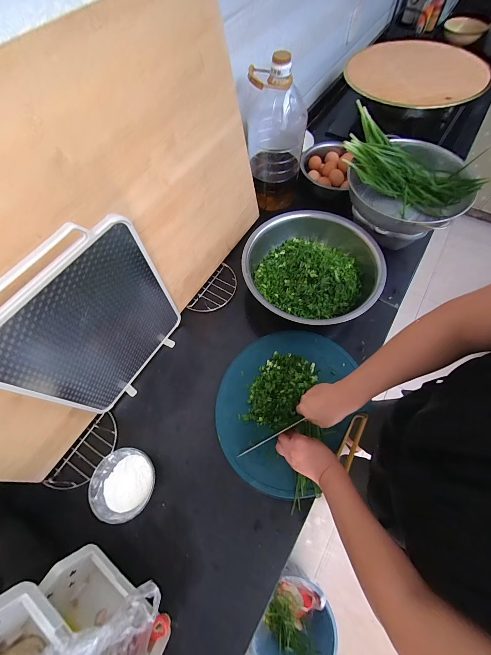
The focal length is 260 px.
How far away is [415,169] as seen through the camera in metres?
0.728

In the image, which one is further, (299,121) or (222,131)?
(299,121)

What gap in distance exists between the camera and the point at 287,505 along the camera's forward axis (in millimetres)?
517

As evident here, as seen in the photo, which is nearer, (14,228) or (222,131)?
(14,228)

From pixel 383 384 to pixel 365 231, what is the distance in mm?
460

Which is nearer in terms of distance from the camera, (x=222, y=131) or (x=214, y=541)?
(x=214, y=541)

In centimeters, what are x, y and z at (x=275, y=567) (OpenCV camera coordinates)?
(5.4, 42.9, 47.1)

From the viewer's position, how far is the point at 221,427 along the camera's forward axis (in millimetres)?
575

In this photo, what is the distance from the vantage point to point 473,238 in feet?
5.509

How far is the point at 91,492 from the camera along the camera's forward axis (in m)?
0.499

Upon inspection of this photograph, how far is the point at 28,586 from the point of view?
324 mm

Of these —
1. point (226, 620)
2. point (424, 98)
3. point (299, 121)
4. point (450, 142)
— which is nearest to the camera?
point (226, 620)

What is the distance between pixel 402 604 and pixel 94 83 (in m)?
0.733

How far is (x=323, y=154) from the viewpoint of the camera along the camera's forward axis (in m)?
0.891

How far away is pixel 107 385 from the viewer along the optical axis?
0.565m

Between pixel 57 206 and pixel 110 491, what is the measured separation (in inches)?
20.58

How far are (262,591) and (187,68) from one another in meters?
0.938

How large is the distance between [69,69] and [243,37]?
2.629 ft

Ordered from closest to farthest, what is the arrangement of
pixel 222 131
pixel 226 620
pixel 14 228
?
pixel 14 228
pixel 226 620
pixel 222 131

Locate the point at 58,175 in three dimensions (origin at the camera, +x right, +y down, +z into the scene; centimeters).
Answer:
(-26.5, -21.4, 37.2)

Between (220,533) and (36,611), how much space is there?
29.1 cm

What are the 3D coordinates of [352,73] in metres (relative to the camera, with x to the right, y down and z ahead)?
(0.346, -0.818, 0.846)

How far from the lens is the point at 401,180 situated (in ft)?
2.416
